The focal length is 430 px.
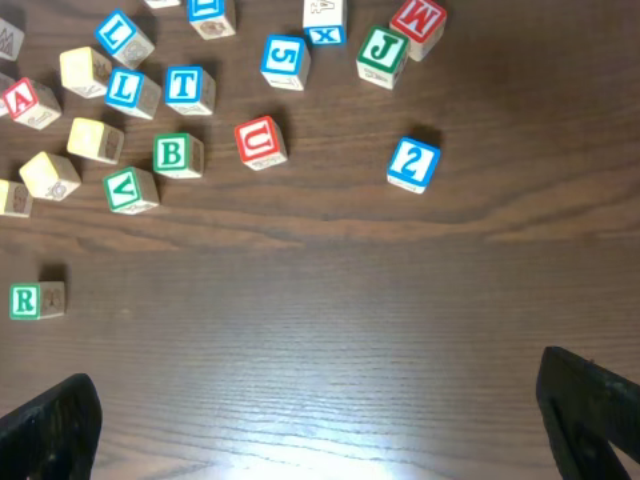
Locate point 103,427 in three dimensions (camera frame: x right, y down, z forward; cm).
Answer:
(-19.1, 16.5, 37.1)

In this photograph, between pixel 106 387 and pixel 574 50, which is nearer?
pixel 574 50

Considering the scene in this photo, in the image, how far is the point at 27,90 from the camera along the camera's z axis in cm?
36.4

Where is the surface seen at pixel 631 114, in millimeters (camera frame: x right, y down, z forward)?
(224, -91, 317)

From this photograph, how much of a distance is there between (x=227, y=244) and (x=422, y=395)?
0.19m

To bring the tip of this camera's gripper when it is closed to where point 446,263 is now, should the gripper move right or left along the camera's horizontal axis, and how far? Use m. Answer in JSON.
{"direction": "right", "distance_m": 0.100}

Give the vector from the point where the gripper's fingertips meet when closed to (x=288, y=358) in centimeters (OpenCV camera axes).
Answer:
(-2.1, 6.1, 25.3)

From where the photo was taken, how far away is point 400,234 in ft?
1.11

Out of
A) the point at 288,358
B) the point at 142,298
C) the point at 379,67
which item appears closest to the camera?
the point at 379,67

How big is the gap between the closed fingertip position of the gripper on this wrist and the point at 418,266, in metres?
0.25

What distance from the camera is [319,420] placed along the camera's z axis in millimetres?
342

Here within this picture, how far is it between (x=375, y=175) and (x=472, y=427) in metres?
0.20

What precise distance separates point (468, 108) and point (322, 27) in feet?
0.42

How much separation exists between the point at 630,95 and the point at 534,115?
66 mm

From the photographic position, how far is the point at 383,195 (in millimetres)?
342

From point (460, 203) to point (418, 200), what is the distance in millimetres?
32

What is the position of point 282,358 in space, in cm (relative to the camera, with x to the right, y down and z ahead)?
(-3.1, 9.5, 34.9)

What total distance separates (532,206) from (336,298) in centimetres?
16.2

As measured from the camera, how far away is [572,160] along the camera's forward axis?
322 mm

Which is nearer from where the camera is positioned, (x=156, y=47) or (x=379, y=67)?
(x=379, y=67)

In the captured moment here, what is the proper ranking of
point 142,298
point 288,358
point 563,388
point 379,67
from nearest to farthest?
point 563,388 < point 379,67 < point 288,358 < point 142,298

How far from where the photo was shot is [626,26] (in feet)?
1.05

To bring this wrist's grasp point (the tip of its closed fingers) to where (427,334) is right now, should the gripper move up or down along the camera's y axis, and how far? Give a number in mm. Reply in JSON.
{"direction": "down", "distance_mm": 37}

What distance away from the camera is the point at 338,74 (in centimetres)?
35.2

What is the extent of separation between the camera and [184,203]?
0.37m

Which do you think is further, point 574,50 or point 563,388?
point 574,50

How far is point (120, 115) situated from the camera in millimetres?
381
